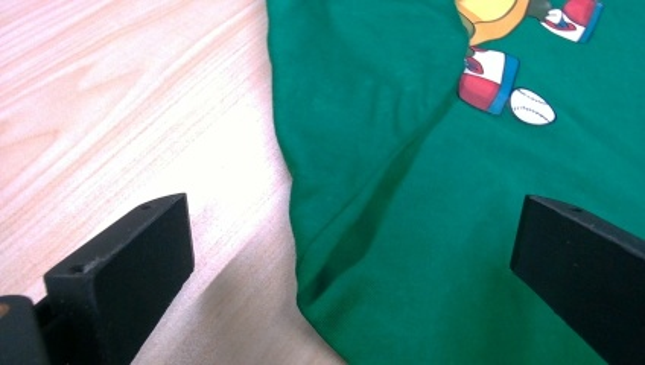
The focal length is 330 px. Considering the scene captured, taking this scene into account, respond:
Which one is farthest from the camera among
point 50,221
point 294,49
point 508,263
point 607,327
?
point 294,49

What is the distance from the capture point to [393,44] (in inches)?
5.64

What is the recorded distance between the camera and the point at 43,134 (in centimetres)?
13.4

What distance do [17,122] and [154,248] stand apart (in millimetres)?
123

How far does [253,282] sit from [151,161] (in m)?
0.06

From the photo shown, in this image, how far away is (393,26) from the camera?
0.479ft

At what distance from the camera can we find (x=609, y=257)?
62 mm

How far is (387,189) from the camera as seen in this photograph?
117mm

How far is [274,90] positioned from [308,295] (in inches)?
3.31

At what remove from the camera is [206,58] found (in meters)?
0.15

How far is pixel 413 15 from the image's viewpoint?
5.79 inches

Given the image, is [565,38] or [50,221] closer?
[50,221]

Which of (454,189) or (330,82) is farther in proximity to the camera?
(330,82)

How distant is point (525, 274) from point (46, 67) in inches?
8.18

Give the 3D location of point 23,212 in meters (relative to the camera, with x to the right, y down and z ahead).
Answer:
(-0.108, 0.011, 0.118)

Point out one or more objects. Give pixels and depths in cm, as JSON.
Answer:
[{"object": "baseball", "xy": [534, 107], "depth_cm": 13.3}]

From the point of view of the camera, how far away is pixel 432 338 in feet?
0.28

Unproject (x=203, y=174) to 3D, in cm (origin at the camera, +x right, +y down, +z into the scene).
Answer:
(-4.5, -0.3, 12.5)
